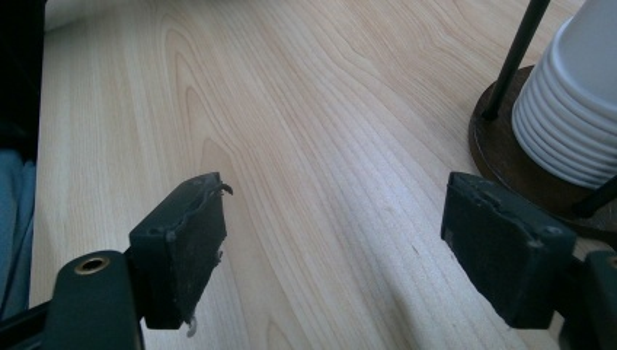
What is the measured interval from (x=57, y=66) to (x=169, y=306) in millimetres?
333

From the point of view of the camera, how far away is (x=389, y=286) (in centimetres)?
15.4

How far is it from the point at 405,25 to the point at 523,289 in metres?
0.230

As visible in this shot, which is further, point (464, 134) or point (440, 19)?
point (440, 19)

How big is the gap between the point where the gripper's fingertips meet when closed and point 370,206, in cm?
7.0

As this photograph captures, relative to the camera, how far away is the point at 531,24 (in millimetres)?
127

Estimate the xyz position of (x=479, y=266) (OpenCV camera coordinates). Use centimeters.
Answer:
(4.4, 2.4, 8.1)

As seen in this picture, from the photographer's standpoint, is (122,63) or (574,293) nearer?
(574,293)

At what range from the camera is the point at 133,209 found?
0.202m

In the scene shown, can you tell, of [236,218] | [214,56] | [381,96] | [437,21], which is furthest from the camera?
[214,56]

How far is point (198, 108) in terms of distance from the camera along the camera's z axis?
237 millimetres

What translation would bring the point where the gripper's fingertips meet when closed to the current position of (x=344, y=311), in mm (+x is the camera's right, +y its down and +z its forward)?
(9, 59, 39)

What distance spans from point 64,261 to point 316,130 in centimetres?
17.5

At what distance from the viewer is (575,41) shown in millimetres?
125

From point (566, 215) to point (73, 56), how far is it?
1.315ft

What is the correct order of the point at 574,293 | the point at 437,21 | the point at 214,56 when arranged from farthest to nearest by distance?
1. the point at 214,56
2. the point at 437,21
3. the point at 574,293

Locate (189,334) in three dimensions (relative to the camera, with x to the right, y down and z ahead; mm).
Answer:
(-58, 79, 156)

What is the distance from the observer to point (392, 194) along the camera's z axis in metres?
0.177

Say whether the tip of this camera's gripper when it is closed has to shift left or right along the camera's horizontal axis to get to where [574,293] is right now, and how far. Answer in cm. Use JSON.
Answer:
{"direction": "right", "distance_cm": 4.2}

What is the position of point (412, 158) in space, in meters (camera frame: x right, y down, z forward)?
(0.062, -0.010, 0.187)

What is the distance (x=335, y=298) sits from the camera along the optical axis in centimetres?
15.5

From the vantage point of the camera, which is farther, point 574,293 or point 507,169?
point 507,169

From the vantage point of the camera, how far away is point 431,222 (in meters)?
0.166

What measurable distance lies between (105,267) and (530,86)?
18.5 cm

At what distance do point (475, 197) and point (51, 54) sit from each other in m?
0.393

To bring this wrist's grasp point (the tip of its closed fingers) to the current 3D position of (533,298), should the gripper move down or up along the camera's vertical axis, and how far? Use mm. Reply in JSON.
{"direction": "down", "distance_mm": 19}

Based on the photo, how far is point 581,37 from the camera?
12.2 cm
